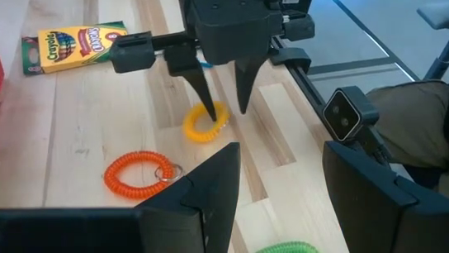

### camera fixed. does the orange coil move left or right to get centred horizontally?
right

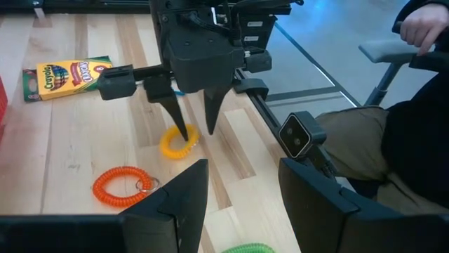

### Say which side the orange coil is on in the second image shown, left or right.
left

